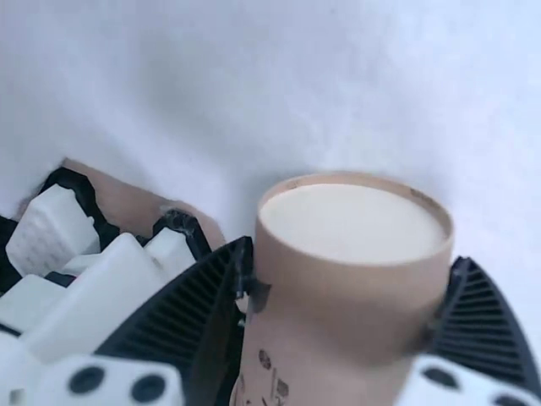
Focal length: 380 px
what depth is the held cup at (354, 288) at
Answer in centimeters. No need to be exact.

10 cm.

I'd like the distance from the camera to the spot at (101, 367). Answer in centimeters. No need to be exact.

Close to 8 cm.

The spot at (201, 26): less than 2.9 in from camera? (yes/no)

No

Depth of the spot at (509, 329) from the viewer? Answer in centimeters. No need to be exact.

About 9 cm.

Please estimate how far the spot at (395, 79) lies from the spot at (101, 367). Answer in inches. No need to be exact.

approx 4 in

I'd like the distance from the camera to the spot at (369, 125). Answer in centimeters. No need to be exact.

12 cm from the camera.

